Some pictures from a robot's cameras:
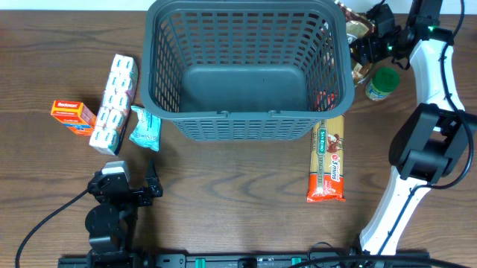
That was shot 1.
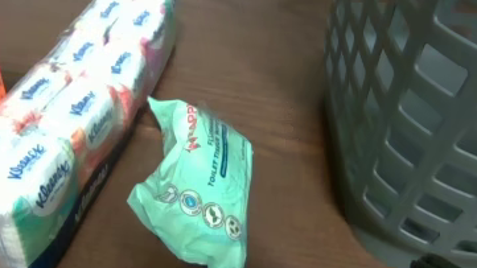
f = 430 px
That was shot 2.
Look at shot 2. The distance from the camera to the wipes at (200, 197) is 231 mm.
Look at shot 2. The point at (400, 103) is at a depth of 213 mm.
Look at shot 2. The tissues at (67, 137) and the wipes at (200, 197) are 78 mm apart.
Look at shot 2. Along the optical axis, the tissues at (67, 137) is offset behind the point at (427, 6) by 42 mm.
